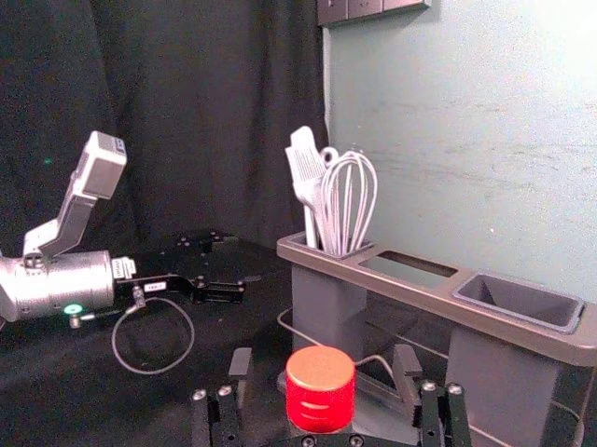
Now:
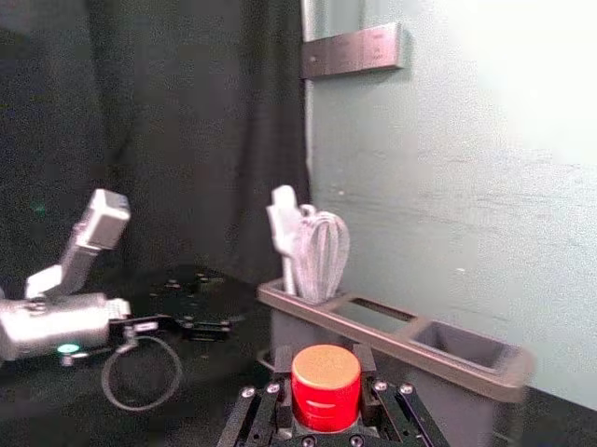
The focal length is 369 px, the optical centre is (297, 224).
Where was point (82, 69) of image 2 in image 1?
[79, 14]
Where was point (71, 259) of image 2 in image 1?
[67, 211]
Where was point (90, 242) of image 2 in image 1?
[85, 191]
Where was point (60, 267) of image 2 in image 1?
[56, 220]
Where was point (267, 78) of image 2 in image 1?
[280, 25]
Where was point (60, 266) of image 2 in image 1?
[57, 220]
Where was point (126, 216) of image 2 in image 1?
[124, 161]
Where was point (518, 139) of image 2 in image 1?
[563, 81]
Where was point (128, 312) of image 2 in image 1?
[133, 271]
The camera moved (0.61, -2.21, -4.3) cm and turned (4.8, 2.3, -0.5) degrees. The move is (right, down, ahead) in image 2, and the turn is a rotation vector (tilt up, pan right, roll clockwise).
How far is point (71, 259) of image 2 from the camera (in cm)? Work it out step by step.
Match in image 1: (67, 211)
Lens distortion: small
With the camera's turn undone = (67, 211) rotated by (-4.8, -2.3, 0.5) degrees = (46, 240)
Shift in x = 46 - 71 = -25 px
Pixels from centre = 46 - 297 = -251 px
Depth = (focal length * move right - pixels from centre * move ahead) / shift = (369 * 0.61 - (-251) * (-4.3)) / (-25) = (225.09 - 1079.3) / (-25) = -854.21 / (-25) = 34.2 cm
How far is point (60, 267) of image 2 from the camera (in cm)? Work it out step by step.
Match in image 1: (56, 220)
Lens distortion: small
With the camera's turn undone = (56, 220) rotated by (-4.8, -2.3, 0.5) degrees = (34, 249)
Shift in x = 34 - 60 = -26 px
Pixels from centre = 34 - 297 = -263 px
Depth = (focal length * move right - pixels from centre * move ahead) / shift = (369 * 0.61 - (-263) * (-4.3)) / (-26) = (225.09 - 1130.9) / (-26) = -905.81 / (-26) = 34.8 cm
